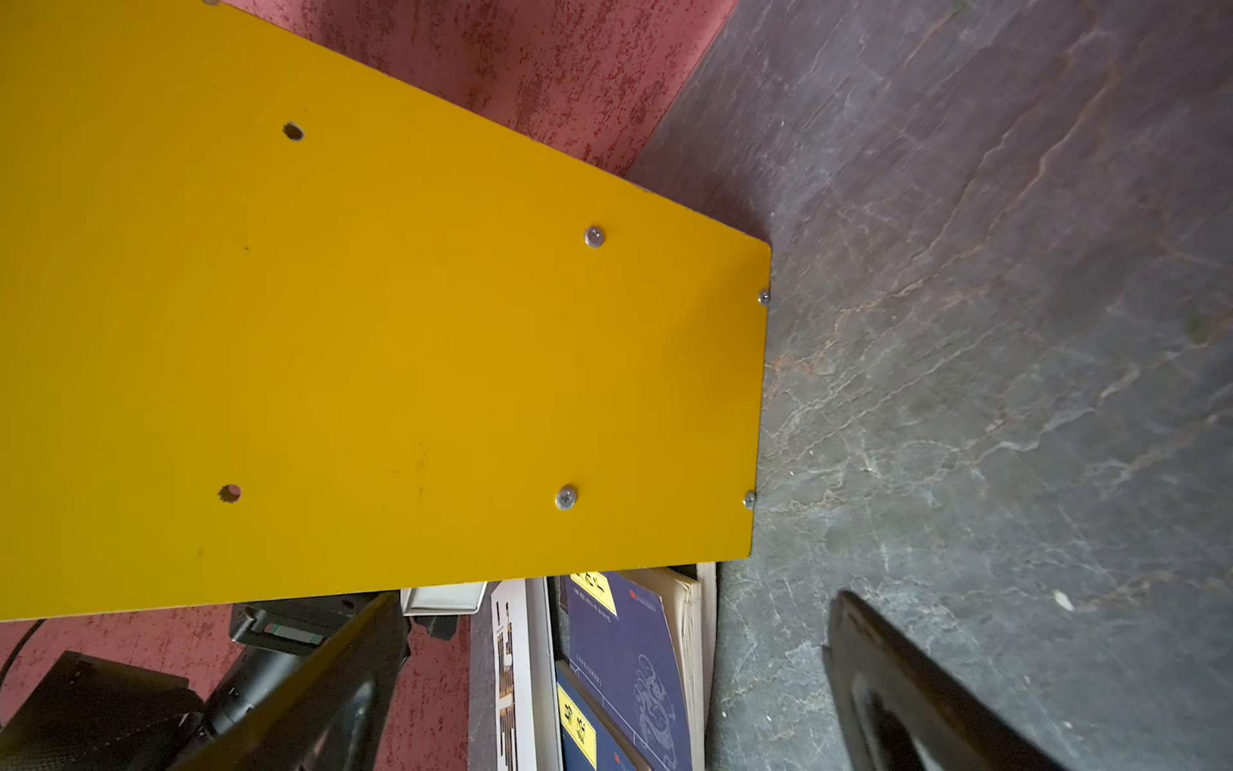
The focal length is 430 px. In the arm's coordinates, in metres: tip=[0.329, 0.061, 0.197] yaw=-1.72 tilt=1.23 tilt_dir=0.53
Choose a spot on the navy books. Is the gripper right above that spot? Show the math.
Navy books: at (632, 654)
Going straight down, the gripper lands at: (988, 585)
Error right in the picture: about -0.221 m
Error up in the picture: about -0.055 m
Picture right, in the arm's axes = (cos(yaw), sin(yaw)) = (cos(-1.72), sin(-1.72)) = (-0.149, -0.989)
Picture up, in the arm's axes = (-sin(yaw), cos(yaw)) = (0.989, -0.149)
Move = error right * picture right + error up * picture up = -0.221 * (-0.149, -0.989) + (-0.055) * (0.989, -0.149) = (-0.021, 0.227) m
Goal = tip + move = (0.329, 0.061) + (-0.021, 0.227) = (0.308, 0.288) m
Distance to move = sqrt((-0.021)^2 + 0.227^2) = 0.228 m
Lined up (within 0.02 m)? 0.228 >= 0.02, so no
